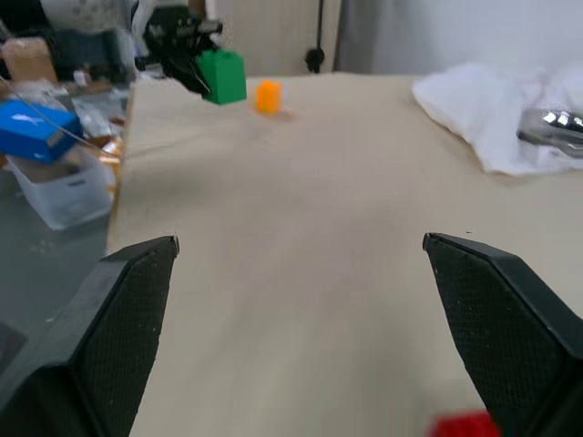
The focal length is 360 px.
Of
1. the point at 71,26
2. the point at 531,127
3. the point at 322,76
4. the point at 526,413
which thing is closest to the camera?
the point at 526,413

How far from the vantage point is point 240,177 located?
1.286 feet

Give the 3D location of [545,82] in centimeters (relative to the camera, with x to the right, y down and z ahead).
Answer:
(44.7, -23.4, 60.9)

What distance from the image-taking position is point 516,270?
7.1 centimetres

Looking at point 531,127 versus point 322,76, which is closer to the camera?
point 531,127

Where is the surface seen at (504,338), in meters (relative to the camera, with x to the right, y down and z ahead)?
(0.042, 0.023, 0.068)

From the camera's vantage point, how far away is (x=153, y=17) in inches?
13.06

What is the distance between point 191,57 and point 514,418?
373mm

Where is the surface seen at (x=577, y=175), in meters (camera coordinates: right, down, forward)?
(0.358, -0.053, 0.434)

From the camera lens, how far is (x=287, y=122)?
52.9cm

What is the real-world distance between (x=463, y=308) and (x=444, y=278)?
0.49 inches

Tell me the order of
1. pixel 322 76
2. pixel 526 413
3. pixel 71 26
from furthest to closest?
pixel 322 76
pixel 71 26
pixel 526 413

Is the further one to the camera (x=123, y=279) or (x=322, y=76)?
(x=322, y=76)

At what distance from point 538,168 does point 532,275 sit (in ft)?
1.471

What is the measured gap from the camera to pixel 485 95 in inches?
19.29

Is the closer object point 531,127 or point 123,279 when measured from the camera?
point 123,279

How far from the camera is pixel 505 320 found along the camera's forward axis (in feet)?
0.221

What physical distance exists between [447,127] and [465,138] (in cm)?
5.6

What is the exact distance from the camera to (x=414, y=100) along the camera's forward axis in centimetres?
65.4

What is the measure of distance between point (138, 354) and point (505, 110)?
0.515 metres

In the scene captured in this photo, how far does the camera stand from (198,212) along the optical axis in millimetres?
340

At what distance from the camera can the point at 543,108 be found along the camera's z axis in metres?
0.578

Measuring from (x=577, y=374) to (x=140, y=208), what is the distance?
13.31 inches
